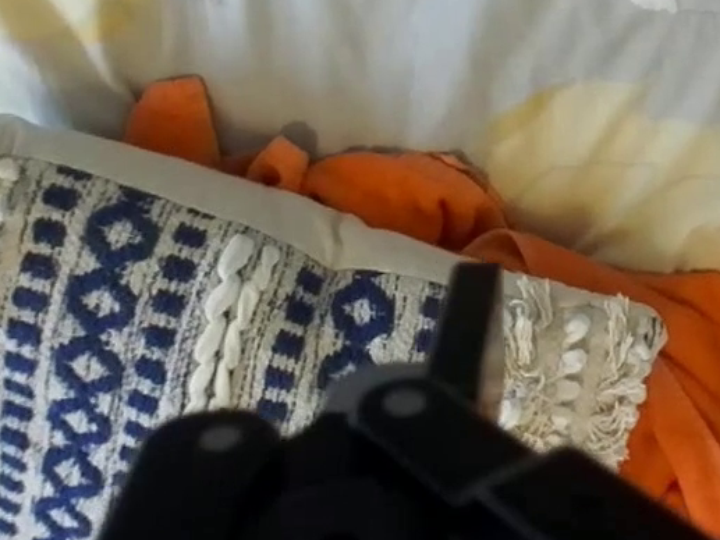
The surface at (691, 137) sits 612 millimetres from the camera.
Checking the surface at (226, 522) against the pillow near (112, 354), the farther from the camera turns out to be the pillow near (112, 354).
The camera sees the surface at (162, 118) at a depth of 685 millimetres.
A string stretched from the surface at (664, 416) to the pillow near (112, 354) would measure 343 millimetres.
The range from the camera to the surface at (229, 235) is 620 millimetres.
